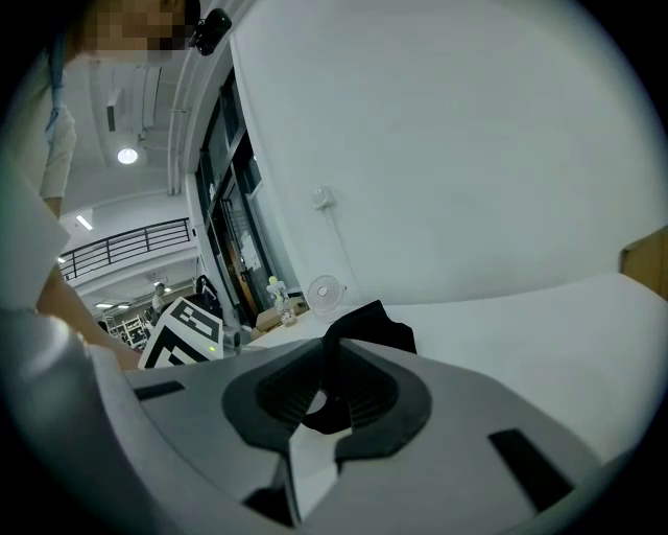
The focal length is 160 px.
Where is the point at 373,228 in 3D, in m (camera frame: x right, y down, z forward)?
(0.157, -0.135, 0.584)

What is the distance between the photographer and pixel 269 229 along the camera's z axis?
1688mm

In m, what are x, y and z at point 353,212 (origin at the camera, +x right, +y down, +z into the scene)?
(0.086, -0.207, 0.617)

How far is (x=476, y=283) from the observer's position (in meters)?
0.400

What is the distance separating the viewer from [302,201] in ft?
2.506

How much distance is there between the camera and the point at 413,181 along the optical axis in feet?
1.463

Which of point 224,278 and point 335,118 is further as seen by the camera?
point 224,278

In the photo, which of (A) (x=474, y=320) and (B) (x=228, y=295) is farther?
(B) (x=228, y=295)

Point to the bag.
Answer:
[376, 326]

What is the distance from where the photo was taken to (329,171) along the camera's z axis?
2.049 feet

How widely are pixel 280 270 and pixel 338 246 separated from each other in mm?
1249

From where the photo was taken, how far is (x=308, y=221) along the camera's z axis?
775 millimetres

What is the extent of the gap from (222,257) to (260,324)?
2850 millimetres

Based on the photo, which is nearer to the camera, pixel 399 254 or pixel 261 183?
pixel 399 254

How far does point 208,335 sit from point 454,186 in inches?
24.64

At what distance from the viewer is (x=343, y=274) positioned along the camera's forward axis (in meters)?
0.733

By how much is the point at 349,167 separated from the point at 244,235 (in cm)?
199.3

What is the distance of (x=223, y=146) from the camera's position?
6.663ft
